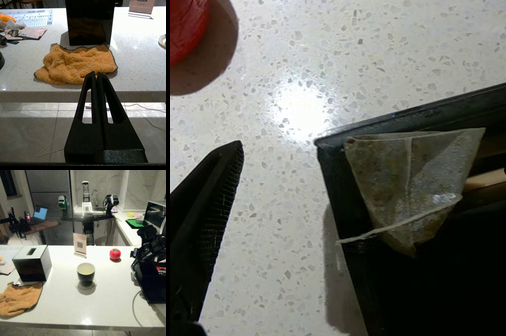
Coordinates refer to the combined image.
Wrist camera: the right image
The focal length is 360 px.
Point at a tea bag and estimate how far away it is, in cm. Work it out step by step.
Position in the image: (410, 187)
Edge pixels: (414, 132), (420, 242)
Size in the image = √((420 - 414)² + (242 - 132)²) = 110 px
Physical size ≈ 3.6 cm
Distance from the camera = focal length × physical size / size in the image = 360 × 3.6 / 110 = 11.8 cm
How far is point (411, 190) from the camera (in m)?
0.113
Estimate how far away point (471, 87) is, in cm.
20.7
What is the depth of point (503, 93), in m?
0.126
